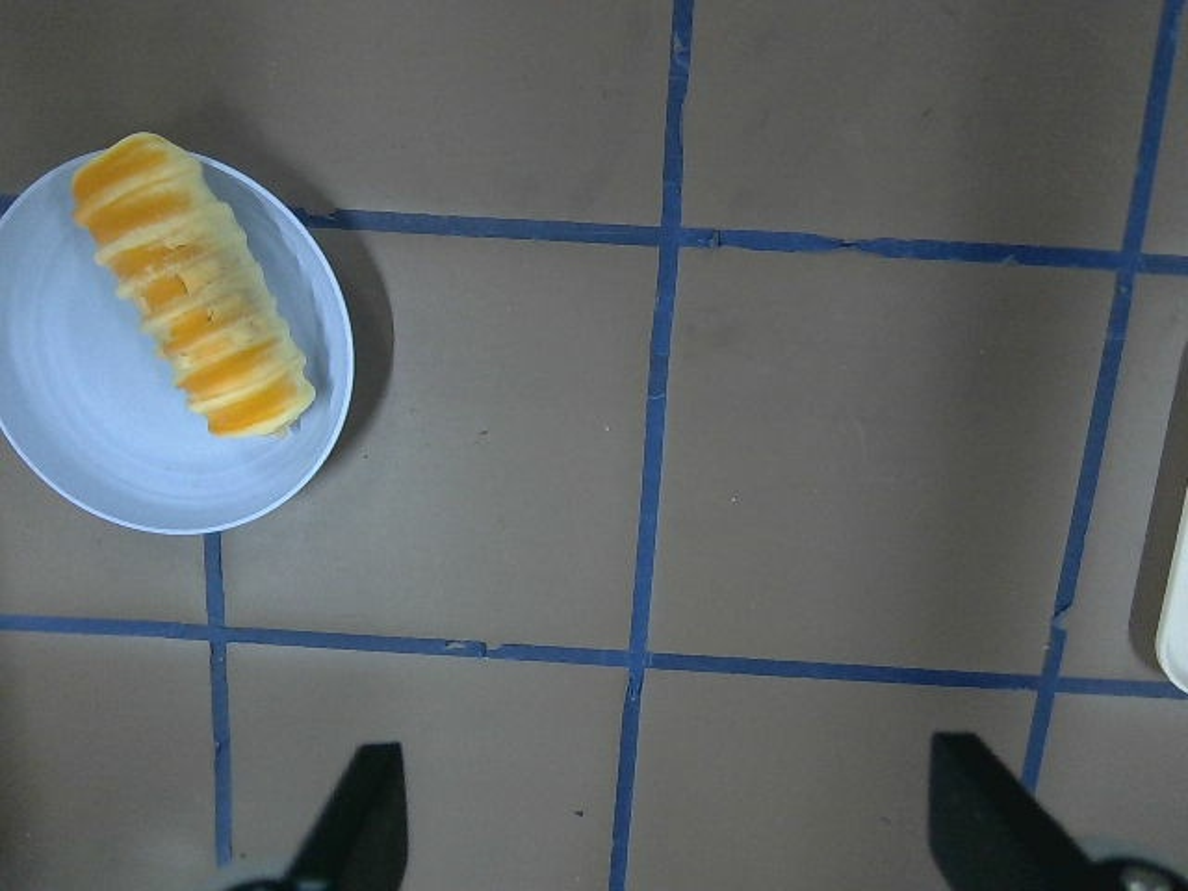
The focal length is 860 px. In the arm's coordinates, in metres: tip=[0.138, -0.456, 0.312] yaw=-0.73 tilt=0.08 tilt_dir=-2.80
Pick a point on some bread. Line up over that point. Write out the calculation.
Bread: at (193, 290)
Where the gripper would land: (643, 458)
Offset right in the image ≈ -0.212 m
Offset up in the image ≈ 0.093 m
Image right, in the arm's axes = (cos(yaw), sin(yaw)) = (cos(-0.73), sin(-0.73)) = (0.745, -0.667)
Image up, in the arm's axes = (-sin(yaw), cos(yaw)) = (0.667, 0.745)
Move = offset right * image right + offset up * image up = -0.212 * (0.745, -0.667) + 0.093 * (0.667, 0.745) = (-0.096, 0.211) m
Goal = tip + move = (0.138, -0.456) + (-0.096, 0.211) = (0.042, -0.245) m
Distance to move = sqrt((-0.096)^2 + 0.211^2) = 0.232 m
Lined up already (within 0.02 m)? 0.232 >= 0.02, so no
